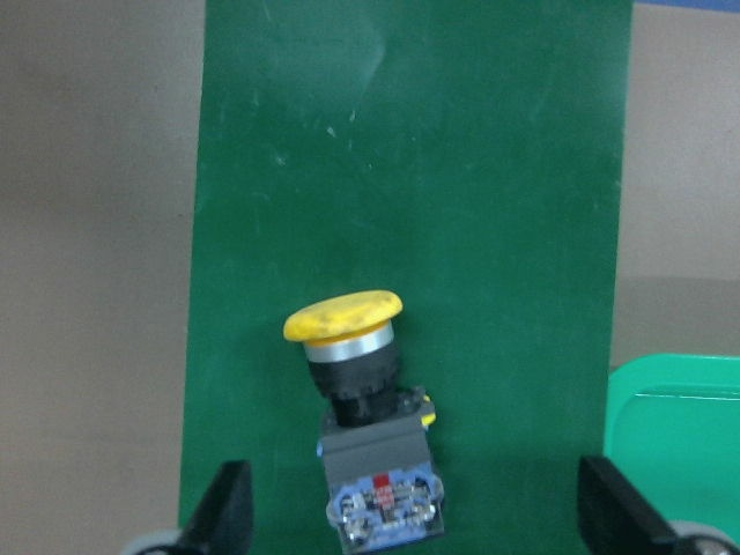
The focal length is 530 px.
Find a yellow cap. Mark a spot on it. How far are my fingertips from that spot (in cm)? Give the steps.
Where the fingertips would meet: pixel (412, 474), depth ≈ 16.0 cm
Yellow cap: pixel (345, 317), depth ≈ 16.1 cm
Forward = object depth - fingertip depth = 16.1 - 16.0 = 0.1 cm
Right of the fingertips ≈ -2.0 cm
Down from the fingertips ≈ -4.7 cm
Total distance = sqrt(forward^2 + right^2 + down^2) = sqrt(0.1^2 + (-2.0)^2 + (-4.7)^2) = 5.1 cm
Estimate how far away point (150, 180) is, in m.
0.25
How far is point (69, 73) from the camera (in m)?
0.25
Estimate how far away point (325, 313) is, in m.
0.16
